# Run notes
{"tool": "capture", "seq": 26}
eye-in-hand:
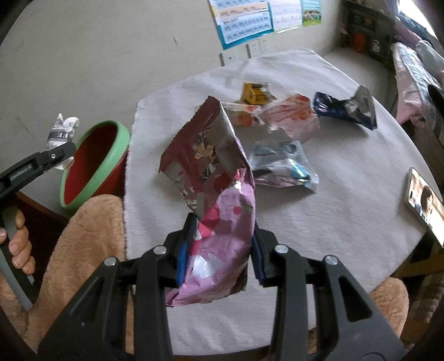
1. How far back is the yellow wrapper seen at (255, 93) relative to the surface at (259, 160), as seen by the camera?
2.7 in
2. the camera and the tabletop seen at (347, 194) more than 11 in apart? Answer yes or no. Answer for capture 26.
no
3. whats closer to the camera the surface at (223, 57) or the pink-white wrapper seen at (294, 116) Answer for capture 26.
the pink-white wrapper seen at (294, 116)
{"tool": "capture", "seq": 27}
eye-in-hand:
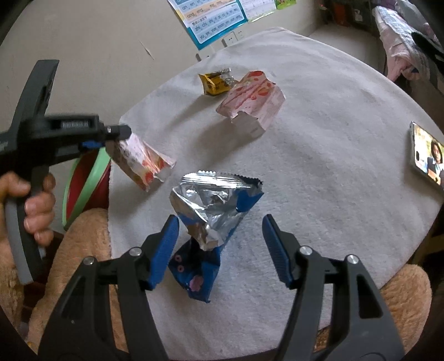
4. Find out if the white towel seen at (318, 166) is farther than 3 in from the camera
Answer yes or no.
yes
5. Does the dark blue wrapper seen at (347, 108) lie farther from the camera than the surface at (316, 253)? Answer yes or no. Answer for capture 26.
yes
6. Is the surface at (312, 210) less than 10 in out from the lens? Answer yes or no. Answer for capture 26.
yes
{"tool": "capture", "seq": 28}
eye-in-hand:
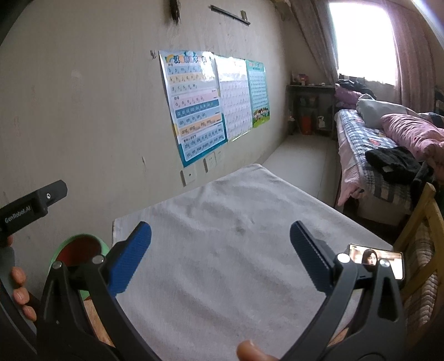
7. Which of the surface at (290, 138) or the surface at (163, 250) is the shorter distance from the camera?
the surface at (163, 250)
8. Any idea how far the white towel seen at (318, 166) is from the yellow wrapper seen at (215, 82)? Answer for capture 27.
7.8 in
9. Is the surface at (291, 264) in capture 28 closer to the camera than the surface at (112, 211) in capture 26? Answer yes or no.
no
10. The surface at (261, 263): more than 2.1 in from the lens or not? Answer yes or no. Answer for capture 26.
yes
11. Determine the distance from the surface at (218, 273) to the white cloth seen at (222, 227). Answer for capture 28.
4.8 in
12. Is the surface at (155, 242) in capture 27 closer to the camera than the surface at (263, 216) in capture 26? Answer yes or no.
yes
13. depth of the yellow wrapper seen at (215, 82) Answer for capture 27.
9.6 in
